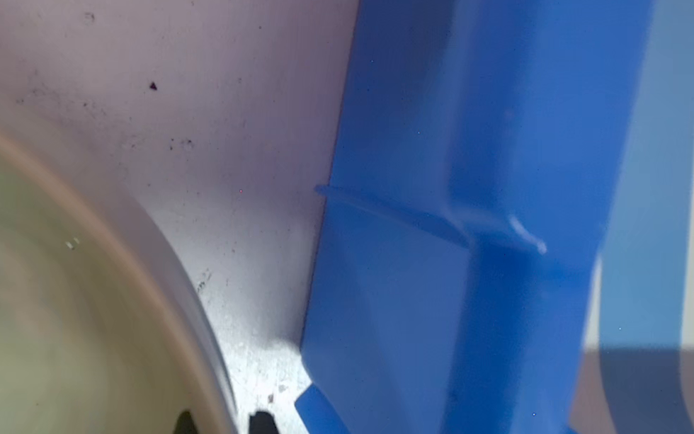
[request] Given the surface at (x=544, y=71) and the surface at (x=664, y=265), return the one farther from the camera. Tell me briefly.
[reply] The surface at (x=664, y=265), by depth.
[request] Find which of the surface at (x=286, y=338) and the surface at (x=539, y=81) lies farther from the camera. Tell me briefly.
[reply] The surface at (x=286, y=338) is more distant.
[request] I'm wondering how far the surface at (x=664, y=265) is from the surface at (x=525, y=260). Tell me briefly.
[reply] ~11.6 centimeters
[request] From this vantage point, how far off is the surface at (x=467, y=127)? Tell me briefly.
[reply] 7.9 centimeters from the camera.
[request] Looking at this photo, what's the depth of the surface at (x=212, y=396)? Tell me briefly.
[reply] Roughly 7.3 centimeters from the viewpoint.
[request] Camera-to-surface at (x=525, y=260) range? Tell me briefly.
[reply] Depth: 7.9 centimeters.
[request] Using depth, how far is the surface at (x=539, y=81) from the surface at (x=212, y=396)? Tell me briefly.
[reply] Roughly 6.3 centimeters in a straight line.
